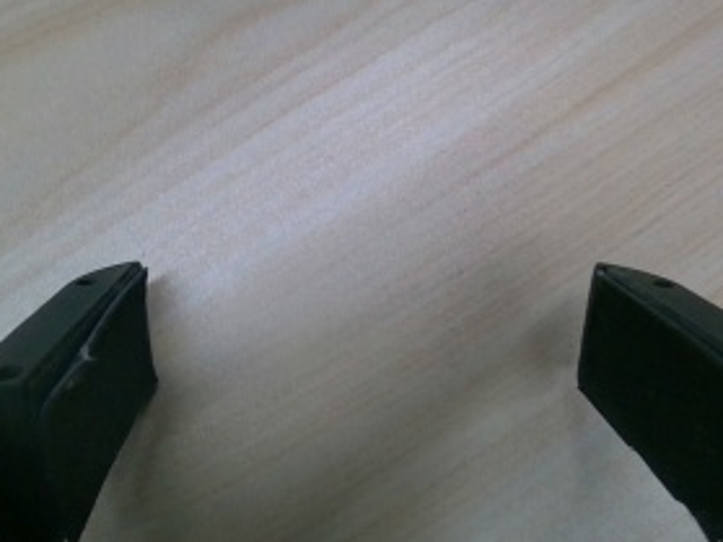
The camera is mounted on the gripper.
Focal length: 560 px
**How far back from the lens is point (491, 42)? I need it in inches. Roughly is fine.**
5in.

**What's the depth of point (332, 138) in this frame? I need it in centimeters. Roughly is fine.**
11cm.

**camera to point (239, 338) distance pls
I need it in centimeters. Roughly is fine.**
10cm.

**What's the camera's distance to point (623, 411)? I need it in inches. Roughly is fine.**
3in.

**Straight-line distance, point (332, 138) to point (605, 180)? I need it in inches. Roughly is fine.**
2in.

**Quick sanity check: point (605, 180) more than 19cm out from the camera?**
No.

